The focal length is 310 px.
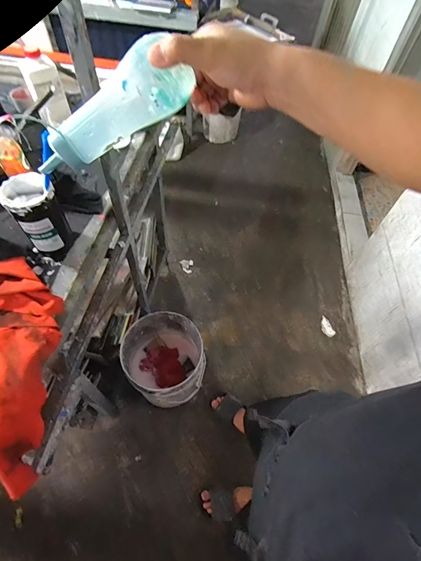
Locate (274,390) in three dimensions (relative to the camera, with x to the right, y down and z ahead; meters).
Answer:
(0.291, 0.498, 1.392)

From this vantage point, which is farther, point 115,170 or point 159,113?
point 115,170

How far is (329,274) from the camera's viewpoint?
1742 mm

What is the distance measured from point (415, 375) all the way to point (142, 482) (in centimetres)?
112.5

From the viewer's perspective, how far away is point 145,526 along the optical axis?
44.72 inches

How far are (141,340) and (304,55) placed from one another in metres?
1.092

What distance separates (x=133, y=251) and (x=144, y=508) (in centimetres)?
98.3

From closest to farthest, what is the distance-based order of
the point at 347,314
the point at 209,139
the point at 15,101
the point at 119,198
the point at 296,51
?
the point at 296,51
the point at 119,198
the point at 15,101
the point at 347,314
the point at 209,139

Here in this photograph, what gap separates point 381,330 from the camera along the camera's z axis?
135.5cm

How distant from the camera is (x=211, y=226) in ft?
6.401

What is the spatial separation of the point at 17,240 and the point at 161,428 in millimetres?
938

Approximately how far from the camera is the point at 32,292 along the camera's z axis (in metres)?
0.662

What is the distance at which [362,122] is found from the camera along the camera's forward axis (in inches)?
12.47

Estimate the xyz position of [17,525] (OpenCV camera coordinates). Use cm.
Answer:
(-67.5, 85.5, 105.1)

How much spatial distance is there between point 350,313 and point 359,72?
1468 mm

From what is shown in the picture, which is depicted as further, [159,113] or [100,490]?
[100,490]

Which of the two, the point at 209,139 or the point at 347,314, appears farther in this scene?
the point at 209,139

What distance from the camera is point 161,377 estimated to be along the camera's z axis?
1223mm

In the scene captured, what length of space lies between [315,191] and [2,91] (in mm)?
1712

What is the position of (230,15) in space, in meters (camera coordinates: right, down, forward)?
(0.123, -1.622, 1.942)

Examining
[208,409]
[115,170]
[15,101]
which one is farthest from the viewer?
[208,409]

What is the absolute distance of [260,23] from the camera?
1.901m

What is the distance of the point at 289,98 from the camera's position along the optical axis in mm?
330
